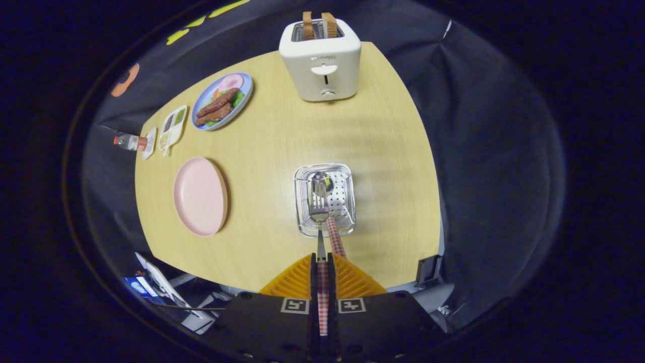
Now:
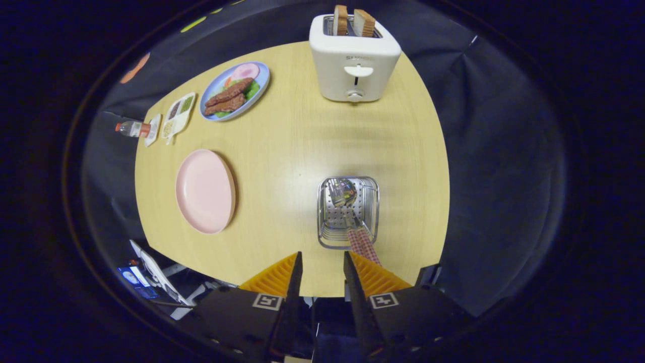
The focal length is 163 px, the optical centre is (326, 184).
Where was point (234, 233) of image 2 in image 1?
[228, 234]
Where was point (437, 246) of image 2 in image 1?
[433, 237]
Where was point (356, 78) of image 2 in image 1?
[325, 77]
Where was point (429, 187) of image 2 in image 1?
[415, 177]
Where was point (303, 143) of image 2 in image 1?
[286, 145]
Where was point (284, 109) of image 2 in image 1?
[267, 114]
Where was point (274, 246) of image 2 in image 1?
[267, 245]
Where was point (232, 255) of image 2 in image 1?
[229, 257]
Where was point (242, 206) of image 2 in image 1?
[234, 208]
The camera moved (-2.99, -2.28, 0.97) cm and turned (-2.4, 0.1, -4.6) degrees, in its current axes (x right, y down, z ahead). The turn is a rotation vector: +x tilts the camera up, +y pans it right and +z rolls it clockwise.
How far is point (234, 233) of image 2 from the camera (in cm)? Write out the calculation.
Match in image 1: (228, 234)
Lens distortion: too large to triangulate
Estimated depth: about 30.9 cm
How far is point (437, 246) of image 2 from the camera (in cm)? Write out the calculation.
Match in image 1: (433, 237)
Lens distortion: too large to triangulate
Estimated depth: about 28.8 cm
